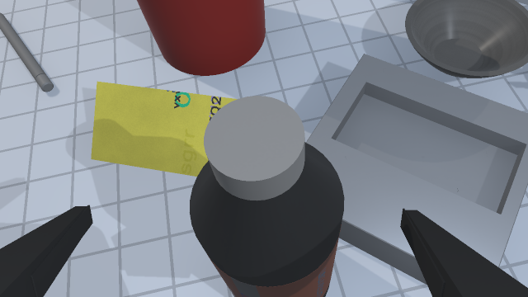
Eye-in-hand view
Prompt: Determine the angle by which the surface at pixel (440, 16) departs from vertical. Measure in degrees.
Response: 41

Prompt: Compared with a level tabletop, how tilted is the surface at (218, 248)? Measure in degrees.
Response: 60

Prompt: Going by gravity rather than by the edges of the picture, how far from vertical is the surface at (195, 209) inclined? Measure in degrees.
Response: 30

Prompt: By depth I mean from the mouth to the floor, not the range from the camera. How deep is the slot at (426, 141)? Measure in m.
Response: 0.013

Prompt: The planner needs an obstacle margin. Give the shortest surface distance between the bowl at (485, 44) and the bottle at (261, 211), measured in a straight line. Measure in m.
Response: 0.133

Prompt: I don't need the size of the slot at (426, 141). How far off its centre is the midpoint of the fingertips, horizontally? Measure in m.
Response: 0.125

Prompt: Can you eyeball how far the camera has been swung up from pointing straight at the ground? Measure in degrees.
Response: 32

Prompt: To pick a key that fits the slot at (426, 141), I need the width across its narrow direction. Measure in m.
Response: 0.050

